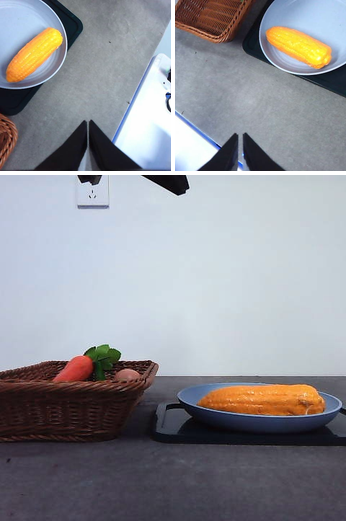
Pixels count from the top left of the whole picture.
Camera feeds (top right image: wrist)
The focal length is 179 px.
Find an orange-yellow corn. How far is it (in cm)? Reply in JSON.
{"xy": [300, 46], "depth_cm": 31.5}
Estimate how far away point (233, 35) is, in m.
0.40
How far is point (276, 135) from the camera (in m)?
0.34
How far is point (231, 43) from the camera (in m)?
0.43
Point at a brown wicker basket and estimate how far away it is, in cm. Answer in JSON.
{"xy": [210, 18], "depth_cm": 46.6}
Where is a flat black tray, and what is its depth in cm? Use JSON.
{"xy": [344, 85], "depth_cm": 30.9}
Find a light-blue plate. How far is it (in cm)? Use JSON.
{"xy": [332, 20], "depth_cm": 34.3}
